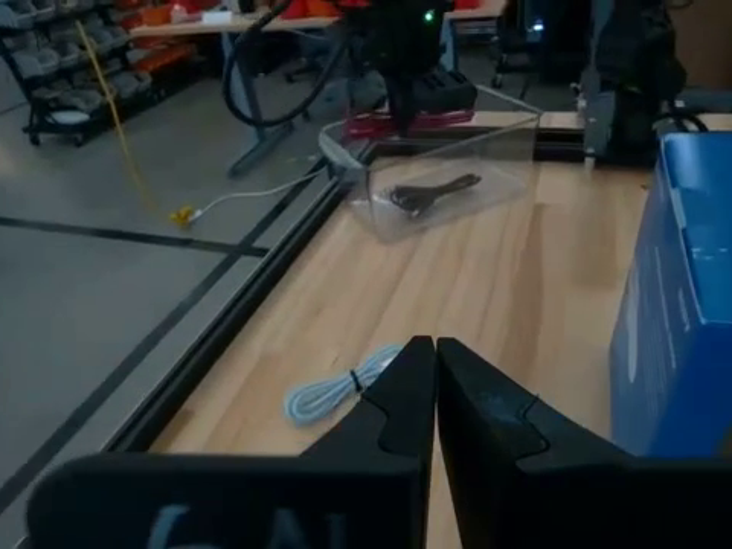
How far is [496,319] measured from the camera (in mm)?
451

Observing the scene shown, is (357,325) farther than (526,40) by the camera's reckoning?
No

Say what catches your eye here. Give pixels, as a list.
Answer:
- pale blue-white cable (340,391)

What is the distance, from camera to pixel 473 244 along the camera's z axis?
549mm

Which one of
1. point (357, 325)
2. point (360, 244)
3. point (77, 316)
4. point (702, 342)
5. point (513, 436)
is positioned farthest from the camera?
point (77, 316)

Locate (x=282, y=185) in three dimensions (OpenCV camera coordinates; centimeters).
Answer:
(-45.4, -49.3, 277.0)

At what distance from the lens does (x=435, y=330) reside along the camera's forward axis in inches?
17.81

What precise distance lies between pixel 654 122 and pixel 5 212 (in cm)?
341.4

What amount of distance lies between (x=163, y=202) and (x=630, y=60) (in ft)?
8.679

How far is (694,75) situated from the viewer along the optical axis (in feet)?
6.460

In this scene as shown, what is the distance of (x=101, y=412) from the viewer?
1604mm

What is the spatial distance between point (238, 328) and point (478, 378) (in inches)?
17.13

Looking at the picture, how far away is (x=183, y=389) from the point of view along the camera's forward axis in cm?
43.1

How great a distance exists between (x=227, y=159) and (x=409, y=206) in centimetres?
280.7

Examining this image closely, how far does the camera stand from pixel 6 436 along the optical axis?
1.589 m

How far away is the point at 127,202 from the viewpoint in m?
2.852

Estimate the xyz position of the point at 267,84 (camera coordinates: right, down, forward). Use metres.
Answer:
(-0.830, -1.615, 4.264)

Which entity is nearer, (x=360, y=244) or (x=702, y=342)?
(x=702, y=342)
